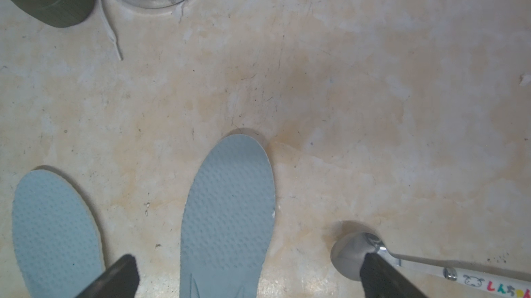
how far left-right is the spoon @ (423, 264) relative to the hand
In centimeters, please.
About 14.0 cm right.

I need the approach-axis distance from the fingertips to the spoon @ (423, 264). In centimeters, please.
The spoon @ (423, 264): 5.9 cm.

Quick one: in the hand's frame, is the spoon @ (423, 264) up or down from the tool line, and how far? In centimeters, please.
Approximately 8.9 cm down.

